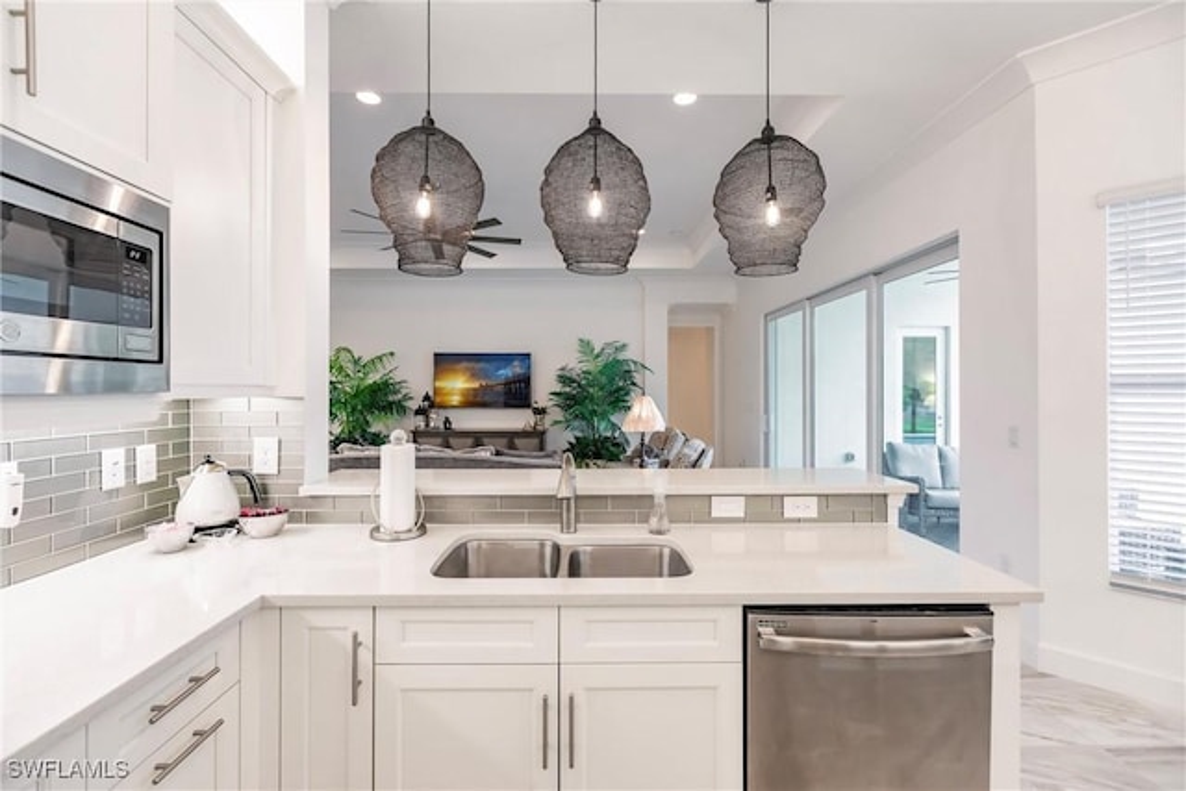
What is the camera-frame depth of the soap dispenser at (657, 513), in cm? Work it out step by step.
Opposite edges: (659, 491), (659, 535)
Physical span parallel to the image plane ≈ 14.3 cm
Span in pixels = 535 - 491 = 44 px
Focal length ≈ 590 px
Distance from the camera = focal length · physical span / span in pixels = 590 · 14.3 / 44 = 191.8 cm
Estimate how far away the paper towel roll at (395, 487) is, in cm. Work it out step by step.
Opposite edges: (398, 443), (397, 532)
Physical span parallel to the image plane ≈ 27.8 cm
Span in pixels = √((398 - 397)² + (532 - 443)²) = 89 px
Distance from the camera = focal length · physical span / span in pixels = 590 · 27.8 / 89 = 184.3 cm
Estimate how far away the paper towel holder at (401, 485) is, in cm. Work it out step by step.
Opposite edges: (398, 429), (398, 541)
Physical span parallel to the image plane ≈ 35.2 cm
Span in pixels = 541 - 429 = 112 px
Distance from the camera = focal length · physical span / span in pixels = 590 · 35.2 / 112 = 185.4 cm
